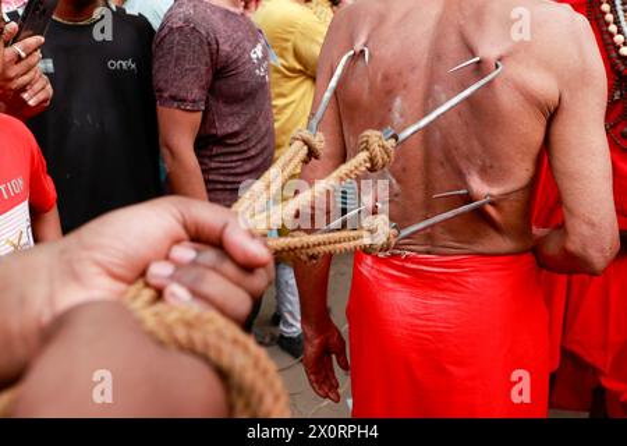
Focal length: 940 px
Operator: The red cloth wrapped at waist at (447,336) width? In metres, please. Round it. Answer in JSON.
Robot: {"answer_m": 0.4}
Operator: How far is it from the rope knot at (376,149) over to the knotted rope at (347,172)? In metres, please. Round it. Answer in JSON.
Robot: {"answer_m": 0.1}
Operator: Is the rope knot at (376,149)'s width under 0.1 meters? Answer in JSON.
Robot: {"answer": true}
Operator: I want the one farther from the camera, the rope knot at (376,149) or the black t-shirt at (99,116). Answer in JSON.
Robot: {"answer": "black t-shirt"}
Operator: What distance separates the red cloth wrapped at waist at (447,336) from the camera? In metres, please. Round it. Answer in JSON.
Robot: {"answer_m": 1.8}
